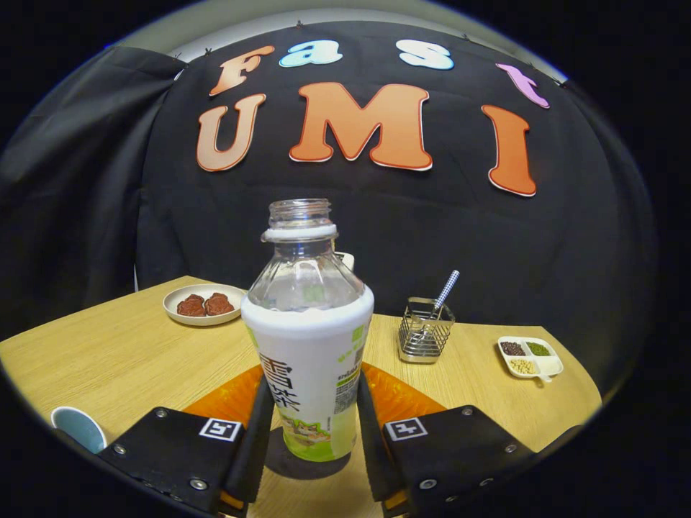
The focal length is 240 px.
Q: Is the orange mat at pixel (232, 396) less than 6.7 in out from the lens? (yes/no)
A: Yes
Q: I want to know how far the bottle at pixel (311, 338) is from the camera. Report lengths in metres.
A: 0.077 m
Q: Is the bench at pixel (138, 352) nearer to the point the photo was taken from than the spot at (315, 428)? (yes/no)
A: No
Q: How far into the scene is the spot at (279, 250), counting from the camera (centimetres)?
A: 9.1 cm
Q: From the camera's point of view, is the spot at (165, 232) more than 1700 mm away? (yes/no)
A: No
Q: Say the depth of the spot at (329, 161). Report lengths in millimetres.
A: 498 mm
